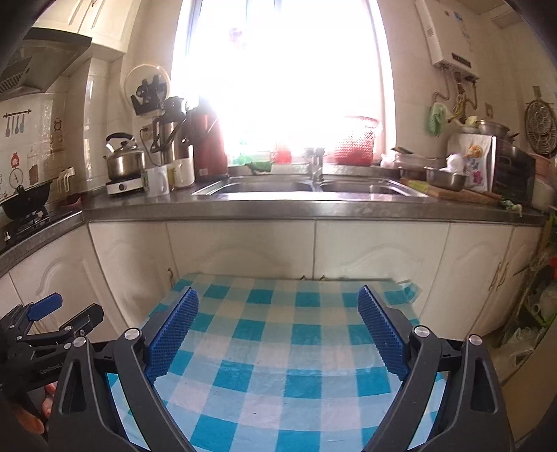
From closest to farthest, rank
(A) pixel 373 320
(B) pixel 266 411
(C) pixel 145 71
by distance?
(A) pixel 373 320, (B) pixel 266 411, (C) pixel 145 71

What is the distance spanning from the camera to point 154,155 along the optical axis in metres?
0.88

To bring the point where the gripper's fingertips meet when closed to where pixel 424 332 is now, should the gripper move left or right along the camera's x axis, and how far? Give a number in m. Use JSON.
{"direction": "right", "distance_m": 0.058}

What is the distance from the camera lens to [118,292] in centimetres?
67.0

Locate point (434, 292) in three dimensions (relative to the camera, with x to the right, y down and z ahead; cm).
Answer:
(50.4, 20.2, 54.8)

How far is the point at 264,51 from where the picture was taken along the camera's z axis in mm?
875

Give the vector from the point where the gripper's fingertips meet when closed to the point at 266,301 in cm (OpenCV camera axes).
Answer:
(-3.3, 12.5, 34.2)

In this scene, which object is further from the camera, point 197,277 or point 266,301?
point 197,277

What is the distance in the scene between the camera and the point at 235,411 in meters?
0.21

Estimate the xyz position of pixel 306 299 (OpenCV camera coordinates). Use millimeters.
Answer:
(61, 159, 472)

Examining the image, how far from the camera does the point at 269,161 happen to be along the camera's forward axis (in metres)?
0.97

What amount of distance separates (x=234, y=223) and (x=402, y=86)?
1030mm

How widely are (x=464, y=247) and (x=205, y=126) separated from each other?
3.407 feet

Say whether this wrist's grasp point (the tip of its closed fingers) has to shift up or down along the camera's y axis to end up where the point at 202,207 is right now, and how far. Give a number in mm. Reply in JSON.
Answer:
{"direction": "up", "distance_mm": 92}

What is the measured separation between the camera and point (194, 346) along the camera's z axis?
33.1 cm

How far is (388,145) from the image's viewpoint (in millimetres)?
954

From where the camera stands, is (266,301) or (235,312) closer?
(235,312)

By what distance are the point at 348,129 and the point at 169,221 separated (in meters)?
0.78

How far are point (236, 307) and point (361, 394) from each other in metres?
0.31

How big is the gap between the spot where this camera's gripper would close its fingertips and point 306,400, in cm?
23.6

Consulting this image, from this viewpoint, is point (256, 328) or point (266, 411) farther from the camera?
point (256, 328)

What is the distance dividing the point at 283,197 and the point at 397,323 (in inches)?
16.54

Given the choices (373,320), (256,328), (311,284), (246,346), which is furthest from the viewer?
(311,284)

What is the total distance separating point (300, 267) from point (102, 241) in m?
0.71

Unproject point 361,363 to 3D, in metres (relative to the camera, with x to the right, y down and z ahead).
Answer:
(0.137, 0.223, 0.292)

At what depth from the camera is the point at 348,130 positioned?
825 mm

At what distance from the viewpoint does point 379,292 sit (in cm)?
48.0
